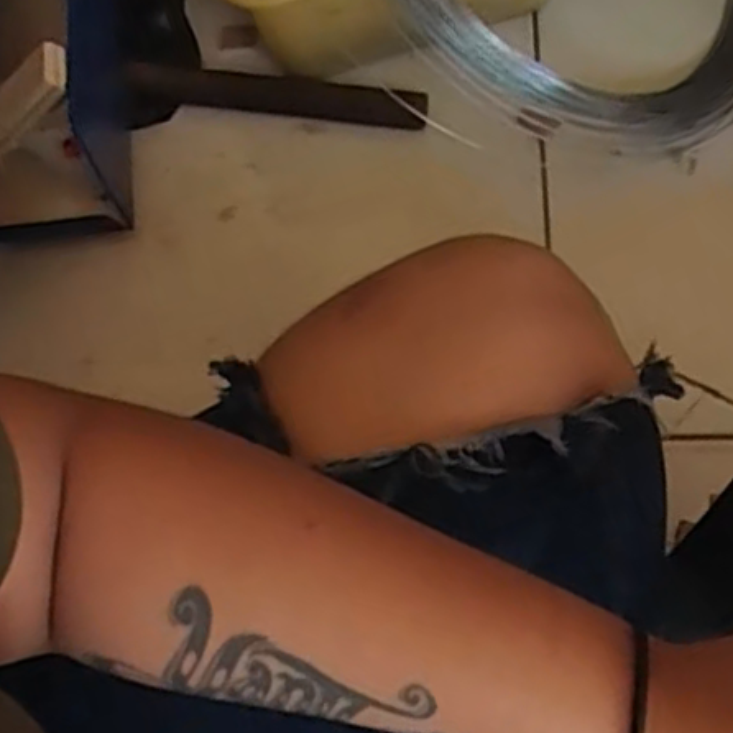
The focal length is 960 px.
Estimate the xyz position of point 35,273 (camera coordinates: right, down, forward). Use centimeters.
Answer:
(-20.8, -5.9, 62.2)

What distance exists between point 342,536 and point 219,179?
0.386 metres

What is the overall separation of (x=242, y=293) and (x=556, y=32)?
0.291 m

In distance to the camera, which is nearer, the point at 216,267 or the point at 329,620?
the point at 329,620

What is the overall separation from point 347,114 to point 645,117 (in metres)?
0.198

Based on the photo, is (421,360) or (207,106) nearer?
(421,360)

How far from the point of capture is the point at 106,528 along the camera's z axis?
0.916 feet

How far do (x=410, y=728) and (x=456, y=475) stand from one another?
0.105 metres

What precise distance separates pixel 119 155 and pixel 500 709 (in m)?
0.466

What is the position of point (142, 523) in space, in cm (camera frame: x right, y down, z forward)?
(-6.3, 4.4, 28.1)

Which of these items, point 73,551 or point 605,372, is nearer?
point 73,551

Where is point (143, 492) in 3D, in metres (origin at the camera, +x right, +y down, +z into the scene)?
(-0.063, 0.036, 0.284)

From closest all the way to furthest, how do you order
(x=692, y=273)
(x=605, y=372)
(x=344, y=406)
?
1. (x=344, y=406)
2. (x=605, y=372)
3. (x=692, y=273)

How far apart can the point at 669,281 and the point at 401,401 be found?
0.991 feet

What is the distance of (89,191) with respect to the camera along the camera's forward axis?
0.616m

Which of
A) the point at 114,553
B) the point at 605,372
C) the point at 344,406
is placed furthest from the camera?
the point at 605,372

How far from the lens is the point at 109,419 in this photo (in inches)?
11.89

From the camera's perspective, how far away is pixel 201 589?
0.282 meters

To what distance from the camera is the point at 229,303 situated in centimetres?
64.2

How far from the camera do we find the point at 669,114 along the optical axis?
619 millimetres

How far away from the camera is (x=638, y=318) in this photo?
0.618 meters

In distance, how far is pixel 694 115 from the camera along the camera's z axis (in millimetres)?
619

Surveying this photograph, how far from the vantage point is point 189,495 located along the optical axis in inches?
11.30
